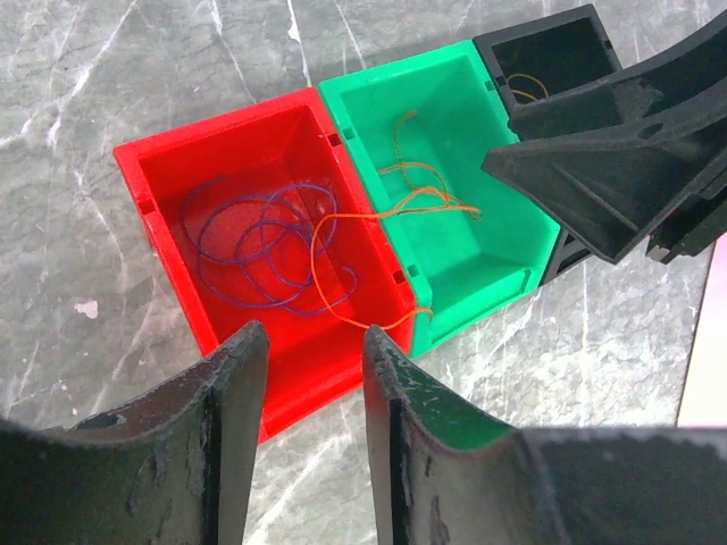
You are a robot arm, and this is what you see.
Question: Which way should the camera turn, right or left, for the green bin at pixel 518,221 to still be visible after whatever is at the centre of the current view has left the frame?
Answer: right

Question: If the left and right halves of the photo were swapped, would the part of the green bin at pixel 518,221 end up in the left half?
Answer: yes

